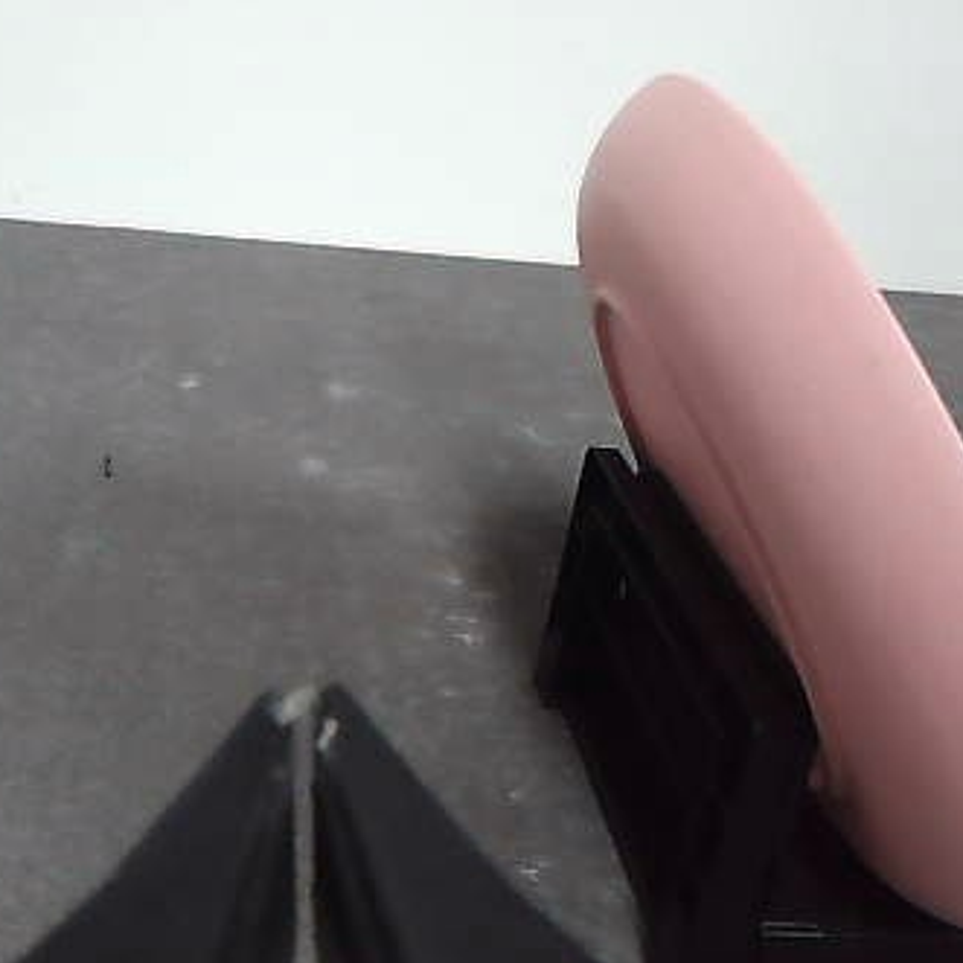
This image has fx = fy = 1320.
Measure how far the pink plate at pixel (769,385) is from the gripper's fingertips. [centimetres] approx. 13.3 cm
